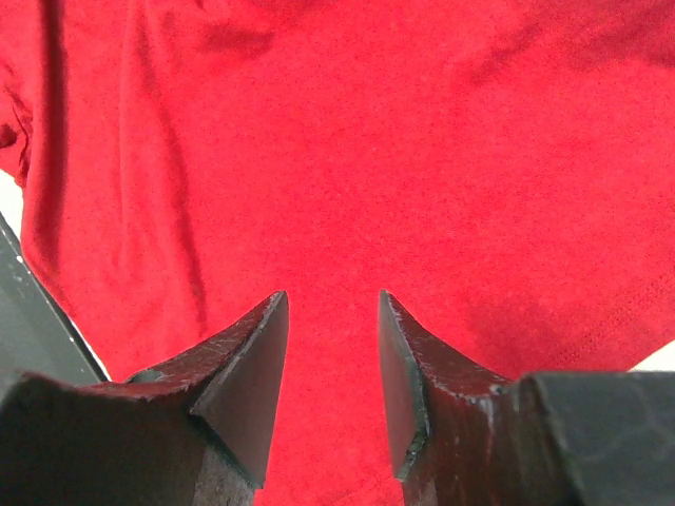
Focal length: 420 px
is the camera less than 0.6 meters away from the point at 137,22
yes

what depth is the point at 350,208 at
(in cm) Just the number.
27.0

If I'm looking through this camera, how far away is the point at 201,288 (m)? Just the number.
0.301

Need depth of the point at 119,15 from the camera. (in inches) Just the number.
11.3

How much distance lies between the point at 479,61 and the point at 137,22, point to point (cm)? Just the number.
22.5

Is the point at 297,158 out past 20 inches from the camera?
no

